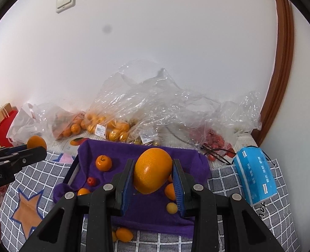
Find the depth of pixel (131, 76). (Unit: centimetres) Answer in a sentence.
The camera is separated from pixel (131, 76) by 39.9 cm.
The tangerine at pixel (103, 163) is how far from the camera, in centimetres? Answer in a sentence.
The tangerine at pixel (103, 163) has a depth from the camera of 29.6 cm.
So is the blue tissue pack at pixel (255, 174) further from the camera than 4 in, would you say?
Yes.
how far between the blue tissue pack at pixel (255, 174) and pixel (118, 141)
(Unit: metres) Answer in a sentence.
The distance of the blue tissue pack at pixel (255, 174) from pixel (118, 141) is about 0.400 m.
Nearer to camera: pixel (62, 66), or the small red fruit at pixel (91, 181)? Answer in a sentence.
Comparing how far pixel (62, 66) and the small red fruit at pixel (91, 181) are from the camera, the nearer is the small red fruit at pixel (91, 181).
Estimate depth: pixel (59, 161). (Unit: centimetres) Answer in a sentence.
The range from the camera to pixel (59, 161) is 32.3 cm.
